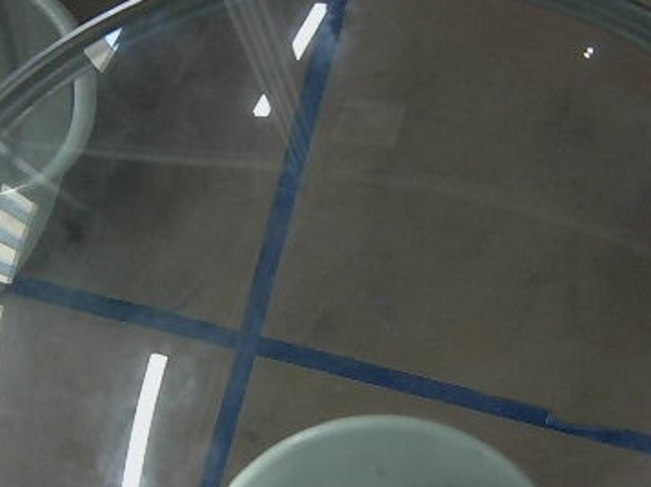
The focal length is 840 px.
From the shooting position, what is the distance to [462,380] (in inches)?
14.54

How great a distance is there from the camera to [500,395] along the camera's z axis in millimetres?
371

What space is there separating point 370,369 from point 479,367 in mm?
48

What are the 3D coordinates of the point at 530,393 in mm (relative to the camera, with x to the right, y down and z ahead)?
(90, 66, 369)

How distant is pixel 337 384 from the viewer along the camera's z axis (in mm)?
370

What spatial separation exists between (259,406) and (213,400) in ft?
0.077

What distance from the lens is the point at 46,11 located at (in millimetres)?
264

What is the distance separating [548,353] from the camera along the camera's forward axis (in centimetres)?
35.9

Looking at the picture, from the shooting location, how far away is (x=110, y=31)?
19.6 centimetres

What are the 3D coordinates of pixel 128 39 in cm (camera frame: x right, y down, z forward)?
(-4.6, -4.8, 19.9)

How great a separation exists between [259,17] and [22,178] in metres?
0.070

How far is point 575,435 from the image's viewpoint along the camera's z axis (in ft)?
1.232

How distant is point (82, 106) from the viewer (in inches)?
8.03

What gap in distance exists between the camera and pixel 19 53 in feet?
0.911

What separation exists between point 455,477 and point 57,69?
0.417 ft

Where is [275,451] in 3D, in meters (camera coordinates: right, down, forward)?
(-0.009, 0.038, 0.153)

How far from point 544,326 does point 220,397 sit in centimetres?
14.0
